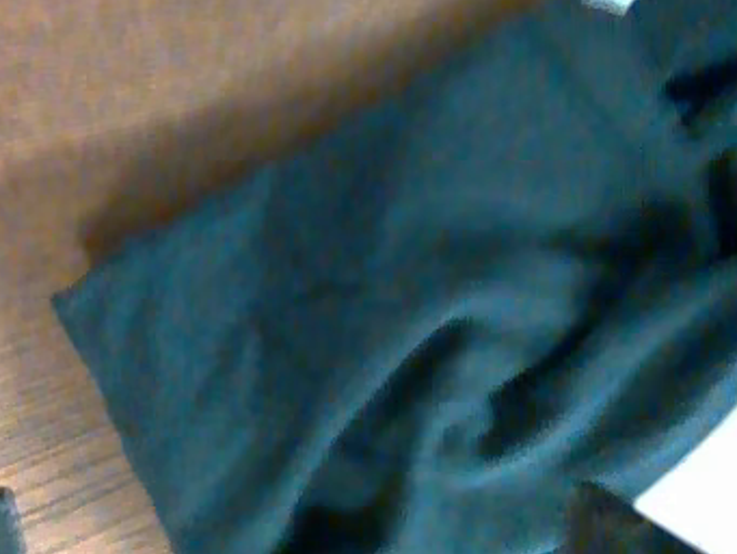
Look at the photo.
depth of the spot at (x=461, y=468) (centimetres): 17.5
the spot at (x=366, y=436) range from camera (centimetres): 17.0
camera range to the spot at (x=260, y=221) (centimetres): 17.6
camera range to the spot at (x=642, y=412) (centimetres): 19.5
the spot at (x=619, y=50) vs the spot at (x=9, y=252) closest: spot at (x=9, y=252)
distance camera to the spot at (x=323, y=262) (centimetres): 17.5
the spot at (x=366, y=436) to the spot at (x=260, y=221) straight line (centimetres): 5.9
